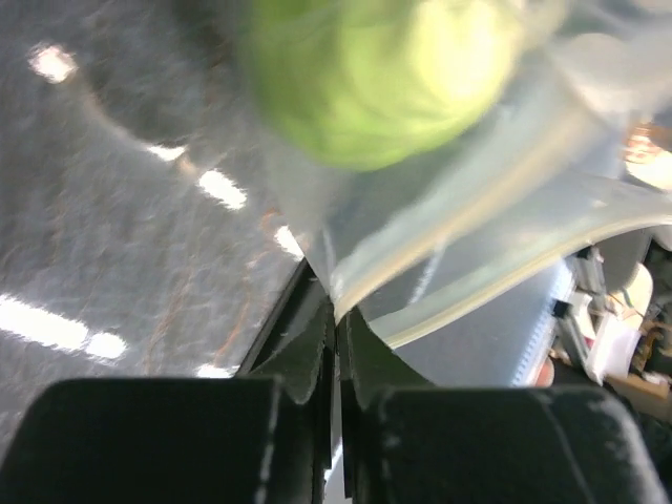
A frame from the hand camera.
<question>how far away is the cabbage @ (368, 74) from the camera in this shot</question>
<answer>approximately 12.3 cm</answer>
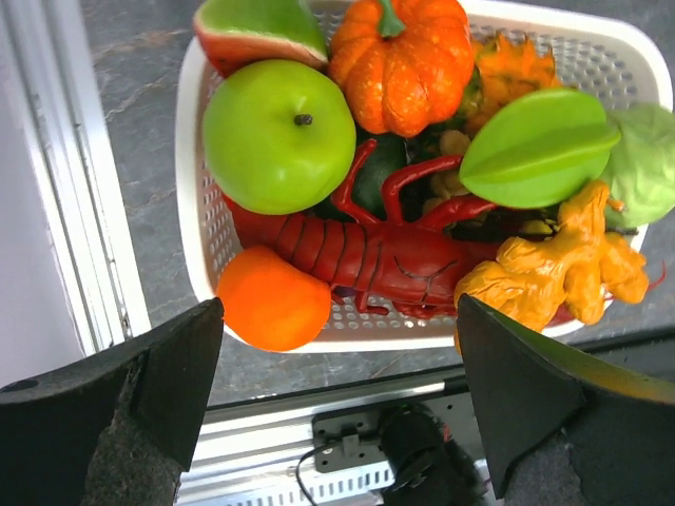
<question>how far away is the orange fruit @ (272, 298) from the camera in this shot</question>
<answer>approximately 24.7 cm</answer>
